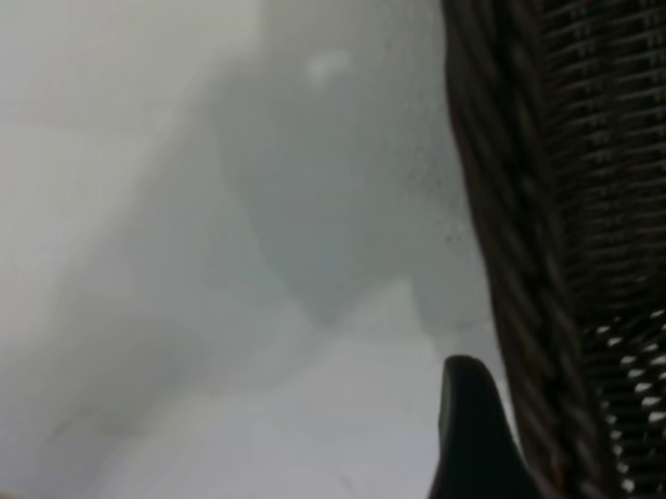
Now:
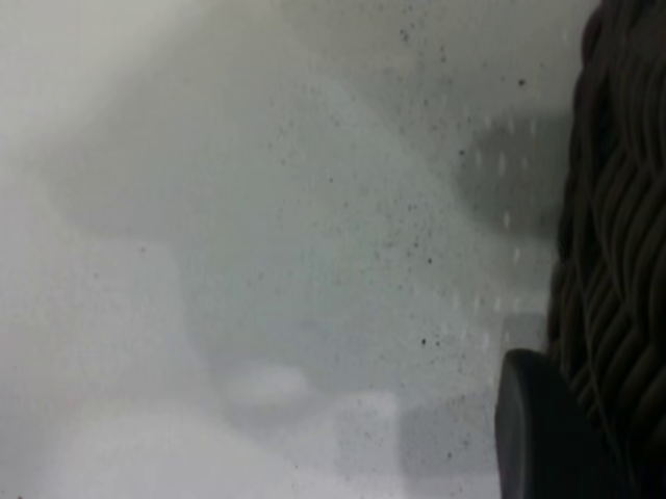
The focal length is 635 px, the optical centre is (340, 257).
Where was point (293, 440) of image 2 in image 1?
[369, 332]
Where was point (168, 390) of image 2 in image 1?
[279, 310]
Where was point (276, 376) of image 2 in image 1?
[347, 288]
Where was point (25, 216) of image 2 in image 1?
[173, 210]
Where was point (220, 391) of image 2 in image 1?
[312, 305]
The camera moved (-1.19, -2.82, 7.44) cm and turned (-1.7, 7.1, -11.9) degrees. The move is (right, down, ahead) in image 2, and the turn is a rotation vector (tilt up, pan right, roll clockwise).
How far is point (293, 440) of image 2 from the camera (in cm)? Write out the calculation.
Same point in image 1: (369, 332)
Lens distortion: small
With the camera's turn undone = (369, 332) rotated by (1.7, -7.1, 11.9) degrees = (277, 310)
Shift in y = 310 − 440 = -130 px
Pixels from centre = 310 − 257 = 53 px
Depth = (focal length × move down − pixels from centre × move ahead) / shift = (635 × (-2.82) − 53 × 7.44) / (-130) = (-1790.7 − 394.32) / (-130) = -2185.02 / (-130) = 16.8 cm
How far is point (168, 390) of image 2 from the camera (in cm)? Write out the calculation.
Same point in image 1: (279, 310)
Lens distortion: small
With the camera's turn undone = (279, 310) rotated by (1.7, -7.1, 11.9) degrees = (191, 270)
Shift in y = 270 − 390 = -120 px
Pixels from centre = 270 − 257 = 13 px
Depth = (focal length × move down − pixels from centre × move ahead) / shift = (635 × (-2.82) − 13 × 7.44) / (-120) = (-1790.7 − 96.72) / (-120) = -1887.42 / (-120) = 15.7 cm
